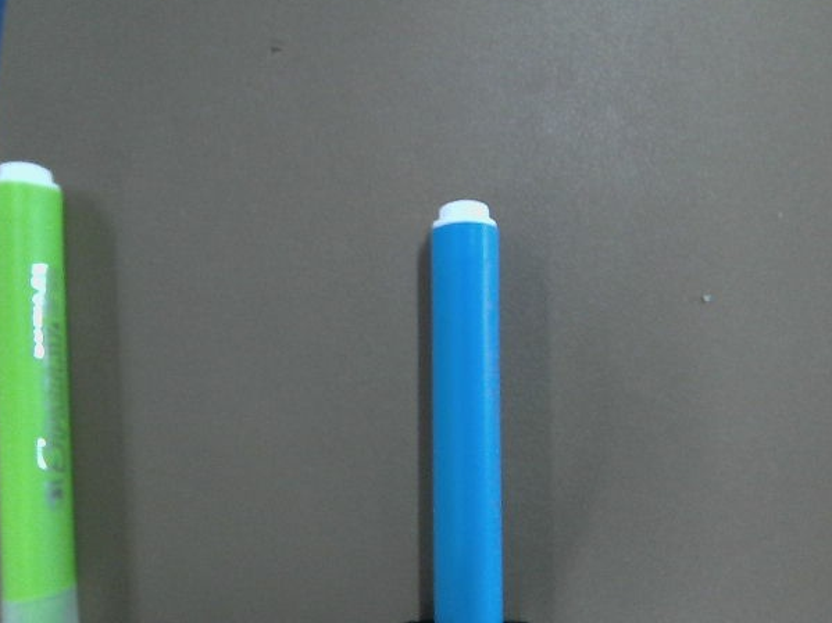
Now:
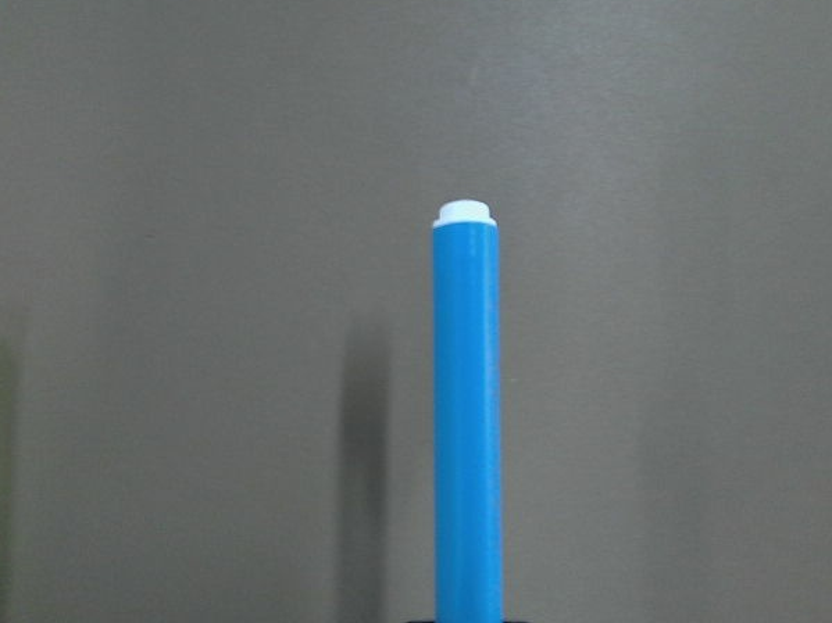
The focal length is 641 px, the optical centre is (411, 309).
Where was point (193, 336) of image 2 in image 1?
[379, 183]
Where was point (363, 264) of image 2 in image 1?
[595, 75]
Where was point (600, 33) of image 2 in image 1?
out of view
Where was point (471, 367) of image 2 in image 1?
moved
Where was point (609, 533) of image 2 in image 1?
out of view
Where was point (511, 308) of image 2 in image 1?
[798, 122]
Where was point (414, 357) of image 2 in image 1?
[677, 193]
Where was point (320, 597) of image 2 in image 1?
[582, 527]
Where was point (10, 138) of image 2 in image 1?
out of view
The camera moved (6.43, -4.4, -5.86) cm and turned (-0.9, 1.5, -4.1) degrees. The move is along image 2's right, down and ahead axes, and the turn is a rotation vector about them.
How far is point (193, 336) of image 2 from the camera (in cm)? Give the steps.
Match in image 1: (379, 183)
Lens distortion: small
With the camera's turn undone = (379, 183) rotated by (0.9, -1.5, 4.1) degrees = (372, 170)
Disparity in x = 372 - 193 = 179 px
Pixels from centre = 372 - 411 = -39 px
Depth = (focal length * move right - pixels from centre * move ahead) / disparity = (641 * 6.43 - (-39) * (-5.86)) / 179 = (4121.63 - 228.54) / 179 = 3893.09 / 179 = 21.7 cm
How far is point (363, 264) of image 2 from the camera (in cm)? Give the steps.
Match in image 1: (595, 75)
Lens distortion: small
With the camera's turn undone = (595, 75) rotated by (0.9, -1.5, 4.1) degrees = (595, 79)
Disparity in x = 595 - 363 = 232 px
Pixels from centre = 595 - 411 = 184 px
Depth = (focal length * move right - pixels from centre * move ahead) / disparity = (641 * 6.43 - 184 * (-5.86)) / 232 = (4121.63 - (-1078.24)) / 232 = 5199.87 / 232 = 22.4 cm
